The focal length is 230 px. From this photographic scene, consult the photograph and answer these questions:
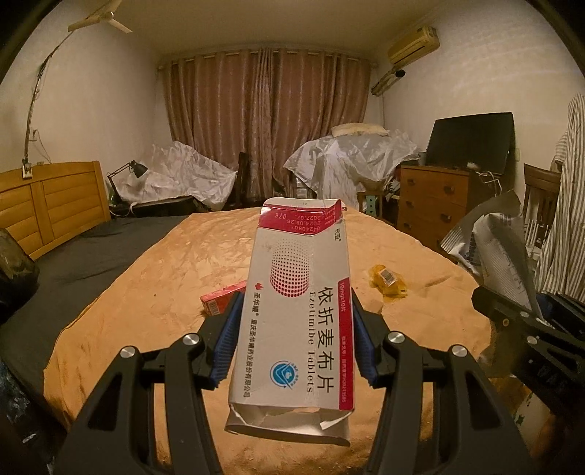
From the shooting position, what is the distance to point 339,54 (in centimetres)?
212.9

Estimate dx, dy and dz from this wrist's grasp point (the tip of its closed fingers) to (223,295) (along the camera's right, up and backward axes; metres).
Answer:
(-0.141, -0.071, -0.286)

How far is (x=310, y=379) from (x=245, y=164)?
242.5 centimetres

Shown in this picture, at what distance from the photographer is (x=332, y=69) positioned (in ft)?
7.239

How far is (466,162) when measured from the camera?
3.857 feet

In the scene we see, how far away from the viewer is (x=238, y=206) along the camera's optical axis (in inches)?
89.81

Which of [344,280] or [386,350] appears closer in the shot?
[386,350]

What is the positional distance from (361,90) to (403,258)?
2742mm

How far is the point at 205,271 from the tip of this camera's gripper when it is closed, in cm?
54.8

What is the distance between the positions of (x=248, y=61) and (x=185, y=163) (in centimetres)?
150.0

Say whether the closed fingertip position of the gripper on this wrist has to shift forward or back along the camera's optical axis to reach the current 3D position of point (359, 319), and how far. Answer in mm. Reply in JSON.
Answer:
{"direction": "back", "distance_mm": 45}

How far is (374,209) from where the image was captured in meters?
2.077

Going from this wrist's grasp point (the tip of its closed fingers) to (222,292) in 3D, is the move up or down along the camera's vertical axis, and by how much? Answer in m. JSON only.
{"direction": "down", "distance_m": 0.069}

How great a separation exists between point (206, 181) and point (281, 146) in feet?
3.185

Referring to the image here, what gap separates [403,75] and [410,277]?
2576 millimetres

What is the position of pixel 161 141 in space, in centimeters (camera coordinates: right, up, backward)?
(-166.2, 124.4, -222.6)

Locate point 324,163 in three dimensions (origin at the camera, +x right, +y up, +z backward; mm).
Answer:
(279, 734, -2019)

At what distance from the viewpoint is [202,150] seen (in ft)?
7.680

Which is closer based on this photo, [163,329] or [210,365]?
[210,365]

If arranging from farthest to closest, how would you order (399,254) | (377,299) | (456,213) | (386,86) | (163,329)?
(386,86) > (456,213) > (399,254) > (377,299) > (163,329)

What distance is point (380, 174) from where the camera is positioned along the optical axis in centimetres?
193.8

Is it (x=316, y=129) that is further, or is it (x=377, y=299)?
(x=316, y=129)

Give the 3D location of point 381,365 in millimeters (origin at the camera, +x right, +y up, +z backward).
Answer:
(28, -41, -61)

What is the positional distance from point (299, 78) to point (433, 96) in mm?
1565

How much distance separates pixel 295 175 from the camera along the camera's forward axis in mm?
2296

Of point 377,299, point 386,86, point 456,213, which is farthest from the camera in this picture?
point 386,86

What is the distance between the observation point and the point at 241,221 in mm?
1158
